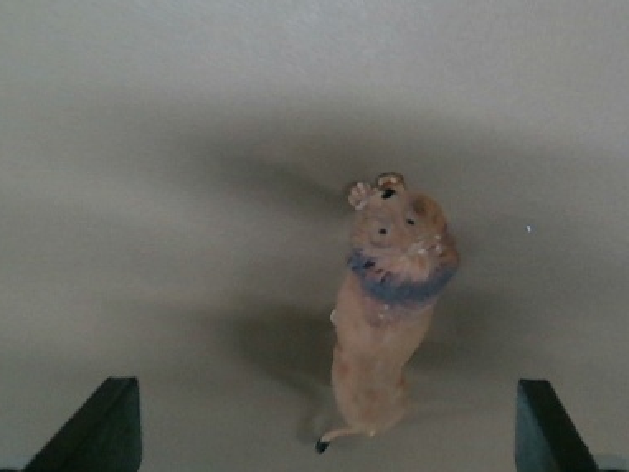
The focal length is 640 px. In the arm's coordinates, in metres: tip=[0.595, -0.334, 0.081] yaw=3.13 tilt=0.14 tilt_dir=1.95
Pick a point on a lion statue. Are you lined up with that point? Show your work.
Lion statue: at (390, 302)
Spot straight below the gripper: (331, 304)
Gap right in the image ≈ 0.018 m
Gap up in the image ≈ 0.012 m
Image right, in the arm's axes = (cos(yaw), sin(yaw)) = (cos(3.13), sin(3.13)) = (-1.000, 0.012)
Image up, in the arm's axes = (-sin(yaw), cos(yaw)) = (-0.012, -1.000)
Move = gap right × image right + gap up × image up = 0.018 × (-1.000, 0.012) + 0.012 × (-0.012, -1.000) = (-0.018, -0.012) m
Goal = tip + move = (0.595, -0.334) + (-0.018, -0.012) = (0.577, -0.346) m
Distance to move = √((-0.018)² + (-0.012)²) = 0.022 m
Lined up (within 0.02 m)? 0.022 ≥ 0.02, so no
